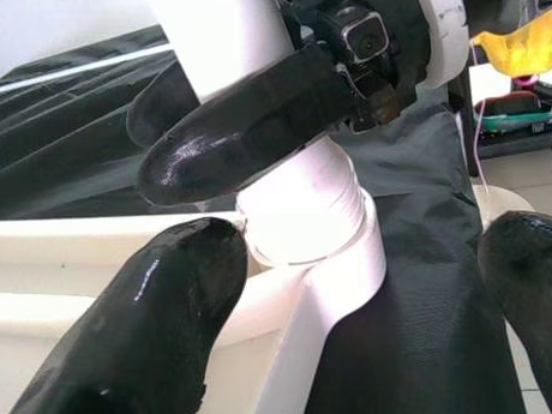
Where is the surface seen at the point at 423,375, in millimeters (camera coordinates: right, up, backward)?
(55, -63, -176)

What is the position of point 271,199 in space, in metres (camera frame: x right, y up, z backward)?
(-0.001, 0.003, -0.184)

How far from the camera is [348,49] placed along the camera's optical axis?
0.127m

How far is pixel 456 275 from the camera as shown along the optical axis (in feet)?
0.670

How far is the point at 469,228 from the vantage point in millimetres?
221

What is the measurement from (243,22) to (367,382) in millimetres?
134

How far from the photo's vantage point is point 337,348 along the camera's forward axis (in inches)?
7.80

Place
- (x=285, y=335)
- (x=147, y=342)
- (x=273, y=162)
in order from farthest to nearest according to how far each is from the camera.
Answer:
(x=285, y=335)
(x=273, y=162)
(x=147, y=342)

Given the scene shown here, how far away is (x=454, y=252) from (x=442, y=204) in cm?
3.4

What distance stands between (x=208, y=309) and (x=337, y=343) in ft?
0.419

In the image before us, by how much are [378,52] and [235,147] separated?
0.048 meters

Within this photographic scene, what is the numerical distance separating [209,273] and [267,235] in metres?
0.114

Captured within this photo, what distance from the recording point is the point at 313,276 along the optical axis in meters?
0.198

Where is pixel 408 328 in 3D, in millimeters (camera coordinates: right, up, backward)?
(54, -50, -194)

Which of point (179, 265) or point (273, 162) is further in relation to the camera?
point (273, 162)

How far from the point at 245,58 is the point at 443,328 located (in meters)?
0.128

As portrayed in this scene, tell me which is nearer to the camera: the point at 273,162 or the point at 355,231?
the point at 273,162

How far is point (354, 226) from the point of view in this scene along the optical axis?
7.76 inches

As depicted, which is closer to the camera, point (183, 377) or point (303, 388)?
point (183, 377)

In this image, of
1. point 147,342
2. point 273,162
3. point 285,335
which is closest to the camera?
point 147,342

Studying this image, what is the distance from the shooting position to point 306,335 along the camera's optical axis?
18.9 cm

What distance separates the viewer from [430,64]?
142 millimetres

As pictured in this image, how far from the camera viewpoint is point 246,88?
12.5 cm
